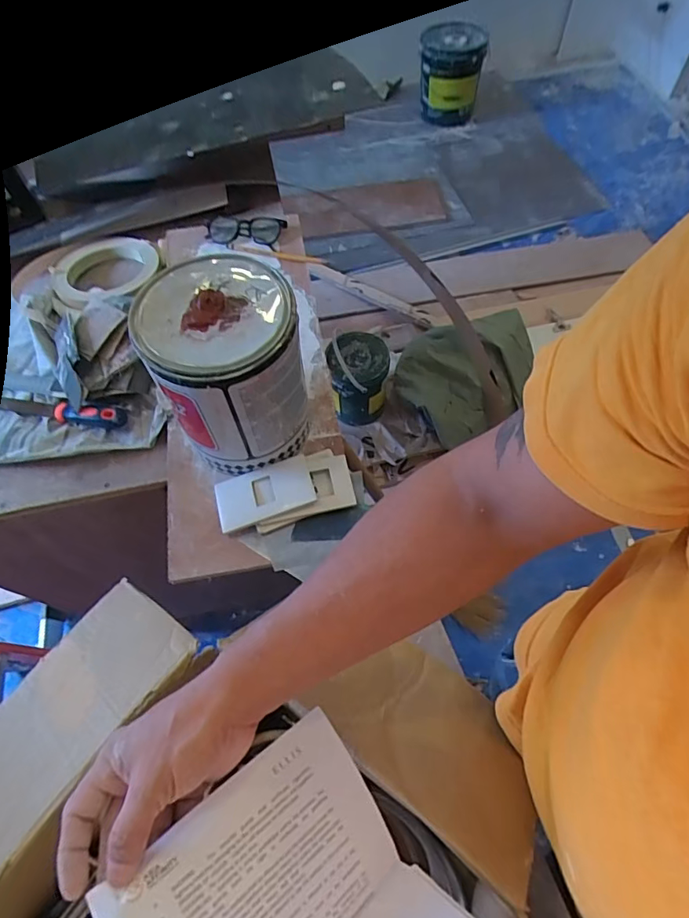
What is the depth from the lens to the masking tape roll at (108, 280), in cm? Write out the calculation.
Opposite edges: (51, 286), (160, 259)
Physical size across the line of sight ≈ 18.2 cm
Size in pixels = √((160 − 51)² + (286 − 259)²) = 112 px
Focal length ≈ 510 px
Distance from the camera = focal length × physical size ÷ size in pixels = 510 × 18.2 ÷ 112 = 82.9 cm
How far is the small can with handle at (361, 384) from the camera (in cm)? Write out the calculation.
Opposite edges: (357, 331), (357, 426)
Physical size across the line of sight ≈ 25.7 cm
Size in pixels = 426 − 331 = 95 px
Distance from the camera = focal length × physical size ÷ size in pixels = 510 × 25.7 ÷ 95 = 138.0 cm
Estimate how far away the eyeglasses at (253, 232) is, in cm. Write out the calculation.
Opposite edges: (208, 225), (286, 229)
Physical size across the line of sight ≈ 12.9 cm
Size in pixels = √((286 − 208)² + (229 − 225)²) = 78 px
Distance from the camera = focal length × physical size ÷ size in pixels = 510 × 12.9 ÷ 78 = 84.3 cm
